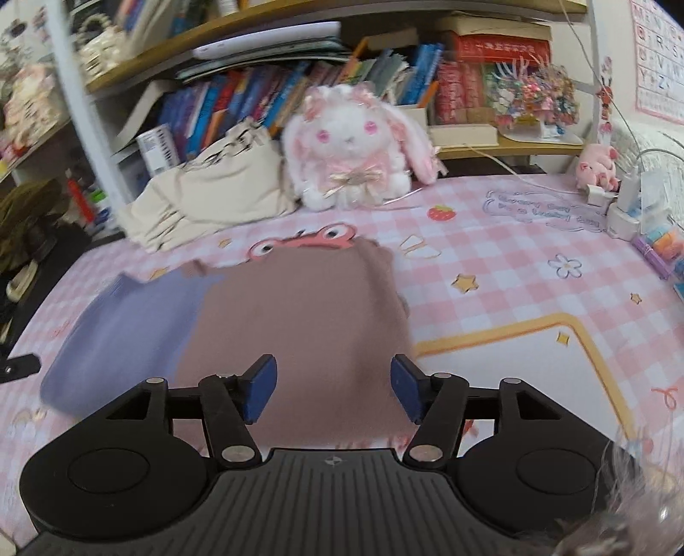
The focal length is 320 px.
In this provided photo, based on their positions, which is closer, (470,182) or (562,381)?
(562,381)

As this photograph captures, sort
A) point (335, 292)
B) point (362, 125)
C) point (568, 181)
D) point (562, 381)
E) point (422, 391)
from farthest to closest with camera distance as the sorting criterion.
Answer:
1. point (568, 181)
2. point (362, 125)
3. point (335, 292)
4. point (562, 381)
5. point (422, 391)

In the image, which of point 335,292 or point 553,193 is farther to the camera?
point 553,193

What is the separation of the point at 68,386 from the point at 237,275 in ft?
0.86

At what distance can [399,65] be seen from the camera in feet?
1.45

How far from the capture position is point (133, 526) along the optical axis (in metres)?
0.03

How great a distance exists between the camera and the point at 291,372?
0.25 m

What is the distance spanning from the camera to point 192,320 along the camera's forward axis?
31.7 centimetres

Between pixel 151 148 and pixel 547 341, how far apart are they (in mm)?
640

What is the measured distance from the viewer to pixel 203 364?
26.6 centimetres

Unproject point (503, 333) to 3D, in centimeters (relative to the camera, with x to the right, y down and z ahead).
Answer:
(14.5, 4.0, 24.1)

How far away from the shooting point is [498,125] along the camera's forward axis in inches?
18.31

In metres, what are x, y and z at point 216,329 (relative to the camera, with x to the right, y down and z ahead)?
(-0.114, 0.043, 0.300)

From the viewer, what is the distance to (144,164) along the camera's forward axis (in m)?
0.59

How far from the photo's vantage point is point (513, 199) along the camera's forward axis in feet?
1.31

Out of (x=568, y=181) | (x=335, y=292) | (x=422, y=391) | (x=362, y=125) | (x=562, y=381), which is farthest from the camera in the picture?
(x=568, y=181)

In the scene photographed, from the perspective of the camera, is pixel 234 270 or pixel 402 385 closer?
pixel 402 385

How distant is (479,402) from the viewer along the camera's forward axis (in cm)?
8.1

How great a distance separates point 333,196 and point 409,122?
0.495ft

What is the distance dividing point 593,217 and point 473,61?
326mm

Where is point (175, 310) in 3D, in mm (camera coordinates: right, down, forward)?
(-180, 28, 335)

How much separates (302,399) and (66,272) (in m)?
0.66

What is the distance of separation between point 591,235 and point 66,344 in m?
0.71
